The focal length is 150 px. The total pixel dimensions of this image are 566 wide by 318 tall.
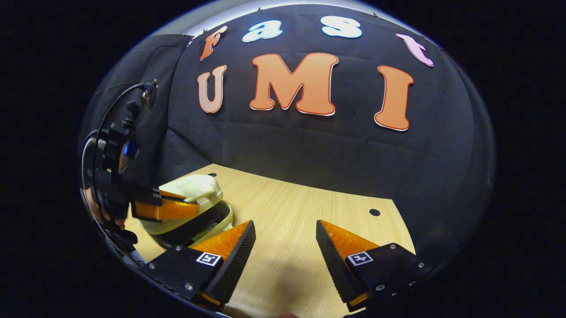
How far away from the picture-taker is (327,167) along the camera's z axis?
0.579m

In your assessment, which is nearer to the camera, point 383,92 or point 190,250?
point 190,250

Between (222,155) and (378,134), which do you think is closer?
(378,134)

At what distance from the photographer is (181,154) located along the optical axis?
2.689ft

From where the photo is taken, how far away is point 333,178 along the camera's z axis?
1.947 feet

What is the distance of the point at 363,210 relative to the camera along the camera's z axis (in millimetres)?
481

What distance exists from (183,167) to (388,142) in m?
1.213

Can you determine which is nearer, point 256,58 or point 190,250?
point 190,250

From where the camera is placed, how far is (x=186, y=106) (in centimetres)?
69.1

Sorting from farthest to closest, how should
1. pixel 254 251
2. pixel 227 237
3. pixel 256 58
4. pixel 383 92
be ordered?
pixel 256 58 → pixel 383 92 → pixel 254 251 → pixel 227 237

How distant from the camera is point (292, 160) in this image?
24.56 inches

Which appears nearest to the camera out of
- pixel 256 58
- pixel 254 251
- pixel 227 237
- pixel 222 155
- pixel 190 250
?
pixel 190 250

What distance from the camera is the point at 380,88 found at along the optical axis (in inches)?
13.91

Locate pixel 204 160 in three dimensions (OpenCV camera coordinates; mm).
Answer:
(-544, -27, 836)

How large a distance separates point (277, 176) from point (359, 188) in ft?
1.299

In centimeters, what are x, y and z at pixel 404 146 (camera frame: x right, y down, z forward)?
(46.8, -7.8, 40.8)

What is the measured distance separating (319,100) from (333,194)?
1.476ft

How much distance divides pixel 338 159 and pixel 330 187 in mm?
159

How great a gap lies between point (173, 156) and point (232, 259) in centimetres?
110.2

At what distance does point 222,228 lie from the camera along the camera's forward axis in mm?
311

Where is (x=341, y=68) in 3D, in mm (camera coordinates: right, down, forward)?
(202, -393, 370)

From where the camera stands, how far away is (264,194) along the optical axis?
581 millimetres

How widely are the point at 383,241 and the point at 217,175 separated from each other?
0.835 meters
